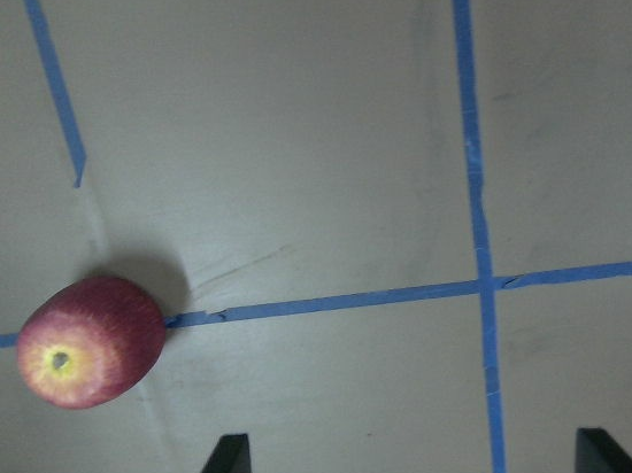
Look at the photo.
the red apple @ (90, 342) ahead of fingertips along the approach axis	0.14 meters
